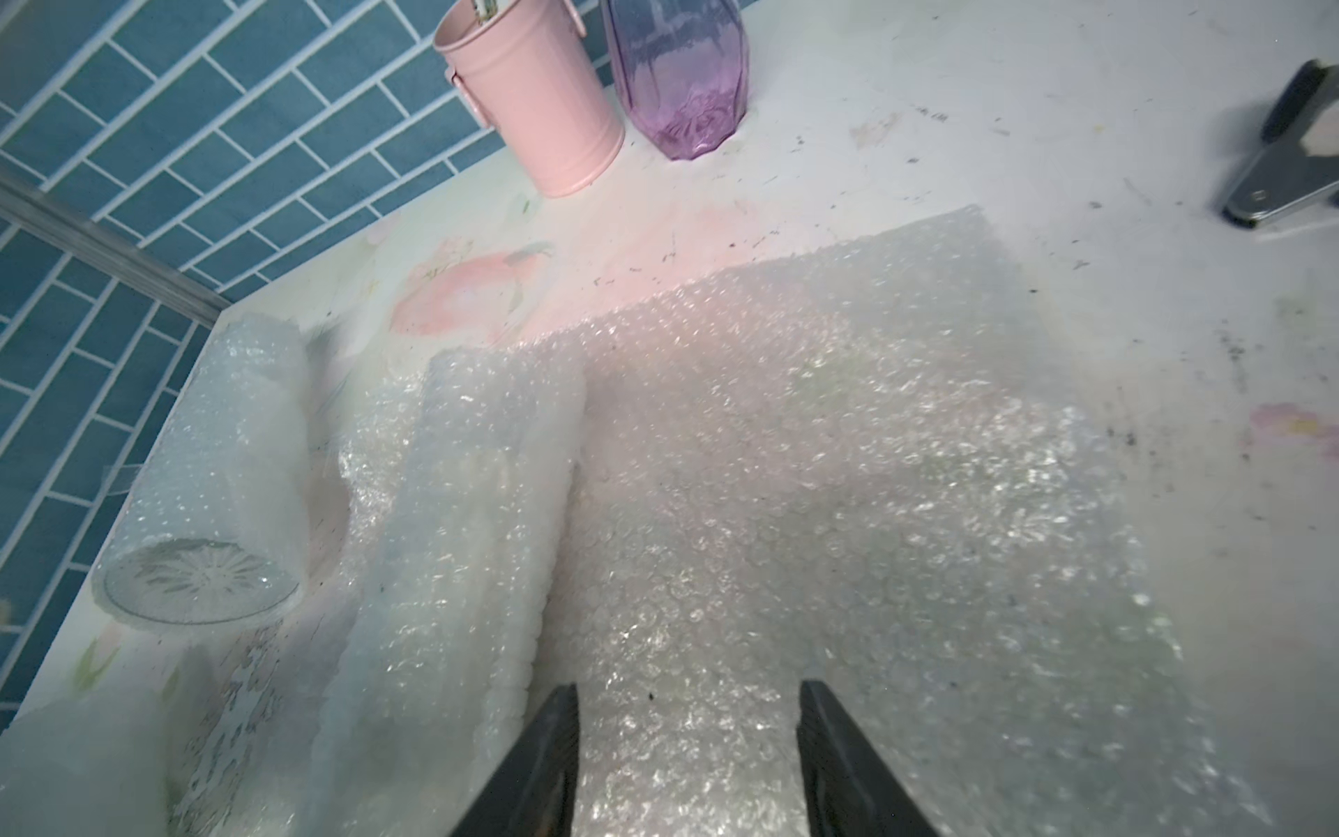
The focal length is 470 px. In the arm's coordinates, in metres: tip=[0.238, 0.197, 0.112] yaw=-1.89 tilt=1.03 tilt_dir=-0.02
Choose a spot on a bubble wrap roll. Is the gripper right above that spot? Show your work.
Bubble wrap roll: pixel (425, 695)
Where the gripper would land: (794, 707)
Error right in the picture: about -0.121 m
Error up in the picture: about 0.001 m
Picture right, in the arm's axes = (cos(yaw), sin(yaw)) = (cos(-1.89), sin(-1.89)) = (-0.314, -0.949)
Picture up, in the arm's axes = (-sin(yaw), cos(yaw)) = (0.949, -0.314)
Move = error right * picture right + error up * picture up = -0.121 * (-0.314, -0.949) + 0.001 * (0.949, -0.314) = (0.039, 0.115) m
New position = tip + move = (0.238, 0.197) + (0.039, 0.115) = (0.277, 0.312) m
Length of the move = sqrt(0.039^2 + 0.115^2) = 0.121 m
Lined up (within 0.02 m)? 0.121 >= 0.02, so no
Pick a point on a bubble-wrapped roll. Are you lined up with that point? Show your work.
Bubble-wrapped roll: pixel (202, 562)
Where the gripper would land: (794, 707)
Error right in the picture: about -0.334 m
Error up in the picture: about 0.067 m
Picture right, in the arm's axes = (cos(yaw), sin(yaw)) = (cos(-1.89), sin(-1.89)) = (-0.314, -0.949)
Picture up, in the arm's axes = (-sin(yaw), cos(yaw)) = (0.949, -0.314)
Move = error right * picture right + error up * picture up = -0.334 * (-0.314, -0.949) + 0.067 * (0.949, -0.314) = (0.168, 0.296) m
New position = tip + move = (0.238, 0.197) + (0.168, 0.296) = (0.406, 0.493) m
Length of the move = sqrt(0.168^2 + 0.296^2) = 0.340 m
Lined up (within 0.02 m)? 0.340 >= 0.02, so no
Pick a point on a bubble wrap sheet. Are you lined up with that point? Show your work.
Bubble wrap sheet: pixel (844, 510)
Where the gripper would land: (794, 707)
Error right in the picture: about 0.028 m
Error up in the picture: about 0.068 m
Picture right, in the arm's axes = (cos(yaw), sin(yaw)) = (cos(-1.89), sin(-1.89)) = (-0.314, -0.949)
Picture up, in the arm's axes = (-sin(yaw), cos(yaw)) = (0.949, -0.314)
Move = error right * picture right + error up * picture up = 0.028 * (-0.314, -0.949) + 0.068 * (0.949, -0.314) = (0.056, -0.048) m
New position = tip + move = (0.238, 0.197) + (0.056, -0.048) = (0.294, 0.149) m
Length of the move = sqrt(0.056^2 + (-0.048)^2) = 0.074 m
Lined up (within 0.02 m)? 0.074 >= 0.02, so no
